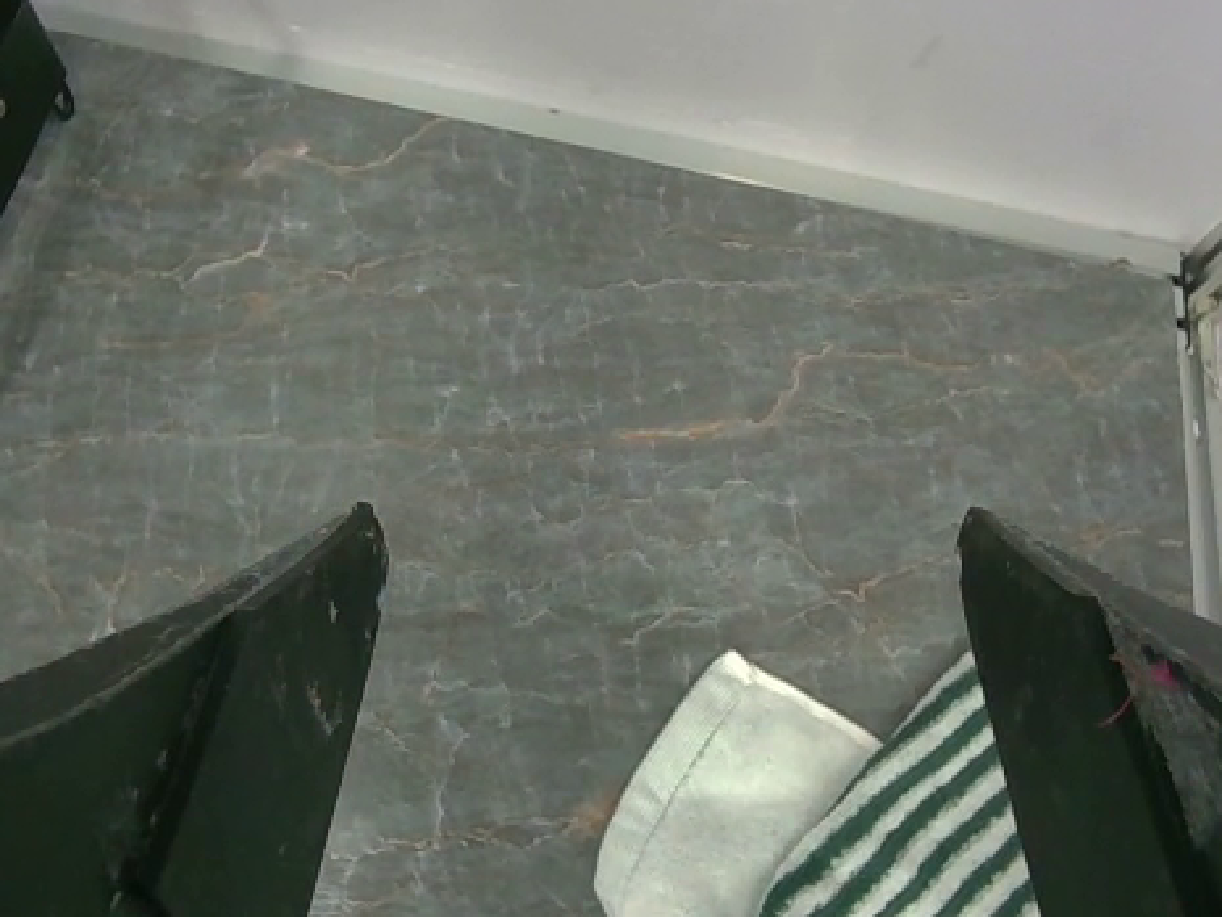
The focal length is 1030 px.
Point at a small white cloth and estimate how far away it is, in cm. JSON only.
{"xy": [750, 763], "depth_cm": 42.3}
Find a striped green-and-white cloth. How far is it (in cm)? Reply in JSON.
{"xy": [902, 915], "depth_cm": 39.7}
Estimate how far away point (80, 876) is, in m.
0.075
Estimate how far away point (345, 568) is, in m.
0.133
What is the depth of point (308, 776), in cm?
12.0
